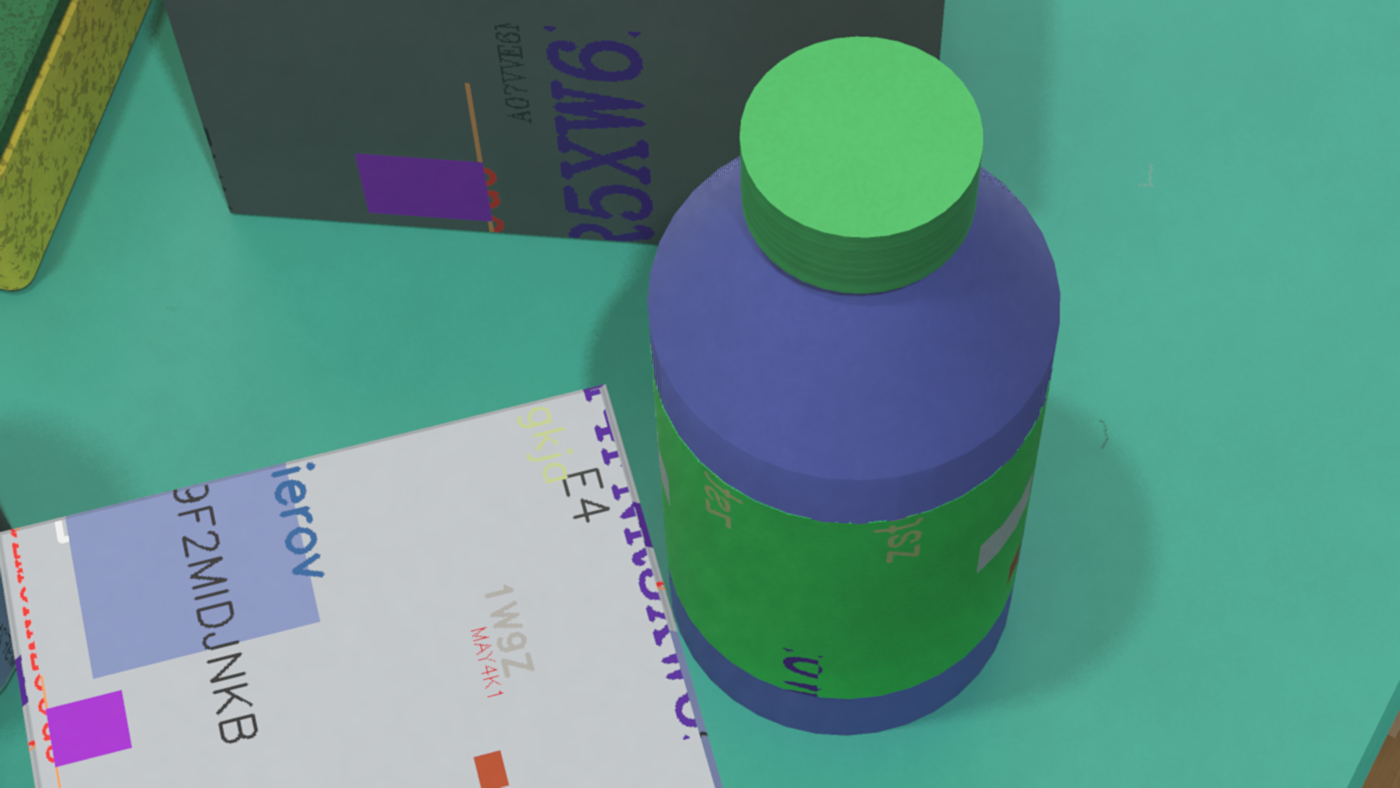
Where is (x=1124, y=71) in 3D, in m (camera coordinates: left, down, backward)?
(-0.077, -0.058, -0.496)

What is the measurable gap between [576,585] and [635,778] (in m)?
0.021

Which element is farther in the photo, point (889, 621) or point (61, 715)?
point (889, 621)

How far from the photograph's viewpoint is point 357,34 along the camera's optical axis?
0.434 metres

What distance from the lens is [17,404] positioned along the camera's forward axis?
0.468 m

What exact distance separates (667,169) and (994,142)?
0.216 feet

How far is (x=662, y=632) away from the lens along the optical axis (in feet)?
0.860

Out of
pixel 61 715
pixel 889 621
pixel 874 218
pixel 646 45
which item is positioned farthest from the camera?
pixel 646 45

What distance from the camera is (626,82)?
17.26 inches

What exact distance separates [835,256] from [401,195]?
15.5 cm

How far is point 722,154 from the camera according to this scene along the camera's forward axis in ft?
1.488

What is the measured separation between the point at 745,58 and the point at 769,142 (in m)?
0.094

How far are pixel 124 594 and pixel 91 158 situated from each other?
24.1 cm

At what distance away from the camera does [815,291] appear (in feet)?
1.135

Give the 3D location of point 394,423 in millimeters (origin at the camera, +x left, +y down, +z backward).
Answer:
(52, 5, -464)

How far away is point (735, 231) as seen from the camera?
0.354 meters

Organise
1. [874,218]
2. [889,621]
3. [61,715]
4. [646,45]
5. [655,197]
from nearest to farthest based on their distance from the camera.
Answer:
[61,715] < [874,218] < [889,621] < [646,45] < [655,197]

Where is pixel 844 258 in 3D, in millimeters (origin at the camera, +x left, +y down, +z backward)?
(-18, -17, -336)

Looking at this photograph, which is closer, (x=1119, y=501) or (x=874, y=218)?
(x=874, y=218)

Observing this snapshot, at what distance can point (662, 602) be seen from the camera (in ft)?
0.865

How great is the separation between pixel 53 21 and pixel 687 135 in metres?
0.110

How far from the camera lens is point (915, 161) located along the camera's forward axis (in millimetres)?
337
